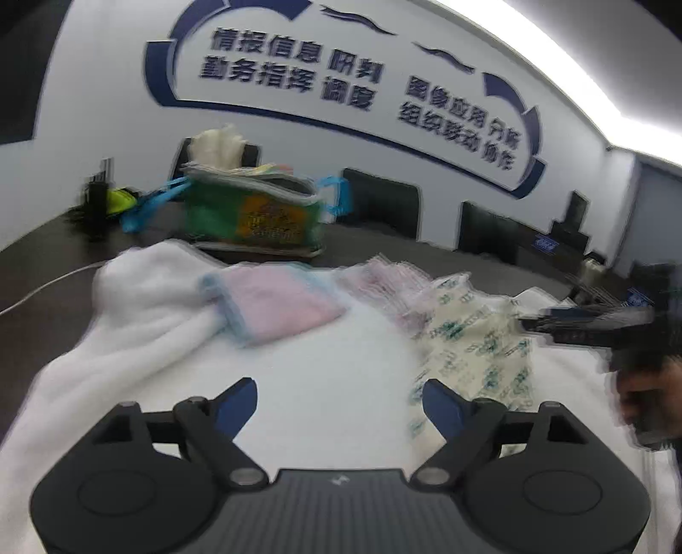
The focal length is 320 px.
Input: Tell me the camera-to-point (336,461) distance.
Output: Close to 0.7 feet.
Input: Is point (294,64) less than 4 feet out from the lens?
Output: Nope.
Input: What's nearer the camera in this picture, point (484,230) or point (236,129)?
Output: Point (484,230) is the nearer one.
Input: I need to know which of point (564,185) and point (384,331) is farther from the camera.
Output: Point (564,185).
